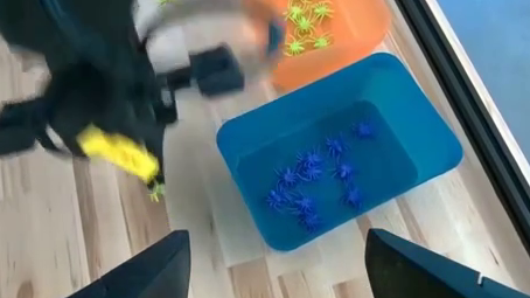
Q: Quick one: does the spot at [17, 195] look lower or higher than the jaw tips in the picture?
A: higher
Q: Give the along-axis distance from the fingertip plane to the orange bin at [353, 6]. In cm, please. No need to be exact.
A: 39 cm
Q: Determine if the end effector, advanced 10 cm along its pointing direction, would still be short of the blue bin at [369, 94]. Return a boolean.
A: true
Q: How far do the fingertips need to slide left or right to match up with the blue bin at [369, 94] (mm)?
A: 117 mm right
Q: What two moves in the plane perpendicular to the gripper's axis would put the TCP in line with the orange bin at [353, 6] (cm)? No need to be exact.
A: 11 cm right and 9 cm up
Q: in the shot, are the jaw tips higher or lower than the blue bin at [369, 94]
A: lower
